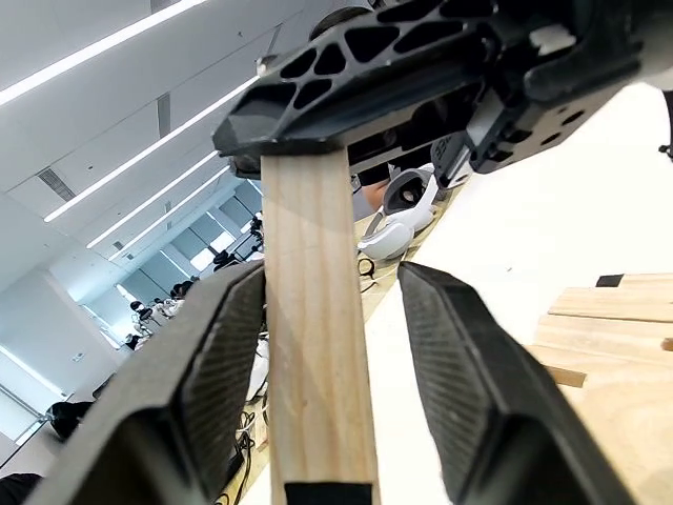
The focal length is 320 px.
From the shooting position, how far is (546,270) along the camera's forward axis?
15.27 inches

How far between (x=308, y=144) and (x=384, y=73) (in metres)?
0.03

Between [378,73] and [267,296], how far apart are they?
6.9 centimetres

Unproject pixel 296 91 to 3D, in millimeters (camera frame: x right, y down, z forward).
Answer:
(-11, -49, 93)

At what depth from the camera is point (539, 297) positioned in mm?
363

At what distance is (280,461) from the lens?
7.7cm

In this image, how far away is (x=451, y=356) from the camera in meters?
0.07

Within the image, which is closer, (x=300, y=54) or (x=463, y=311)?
(x=463, y=311)

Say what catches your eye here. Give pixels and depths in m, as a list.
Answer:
- tilted wooden stick (315,347): 0.083 m

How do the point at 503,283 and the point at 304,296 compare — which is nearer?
the point at 304,296

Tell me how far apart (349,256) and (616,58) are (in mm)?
101

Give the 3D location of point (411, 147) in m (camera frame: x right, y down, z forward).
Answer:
(0.028, -0.041, 0.116)

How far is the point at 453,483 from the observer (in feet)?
0.21

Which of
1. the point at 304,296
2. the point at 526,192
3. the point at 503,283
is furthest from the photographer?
the point at 526,192

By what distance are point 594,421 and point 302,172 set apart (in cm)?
25.7

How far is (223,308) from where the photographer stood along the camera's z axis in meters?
0.07

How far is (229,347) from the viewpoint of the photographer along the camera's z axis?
6.8 centimetres

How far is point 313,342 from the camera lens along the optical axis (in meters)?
0.08
